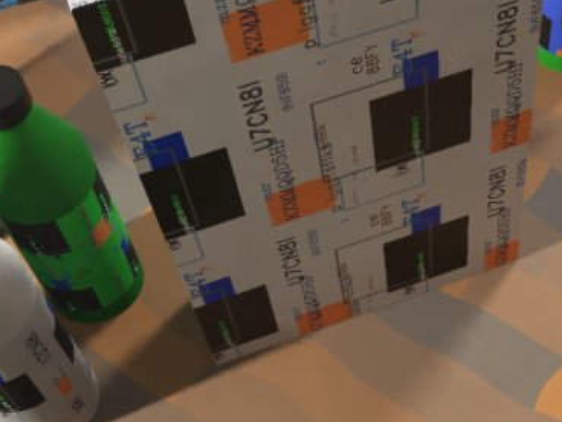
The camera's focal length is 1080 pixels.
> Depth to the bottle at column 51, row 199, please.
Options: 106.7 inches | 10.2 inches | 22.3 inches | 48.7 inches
22.3 inches
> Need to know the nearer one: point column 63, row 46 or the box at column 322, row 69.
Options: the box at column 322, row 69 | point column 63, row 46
the box at column 322, row 69
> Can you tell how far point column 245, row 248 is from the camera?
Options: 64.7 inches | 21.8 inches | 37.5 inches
21.8 inches
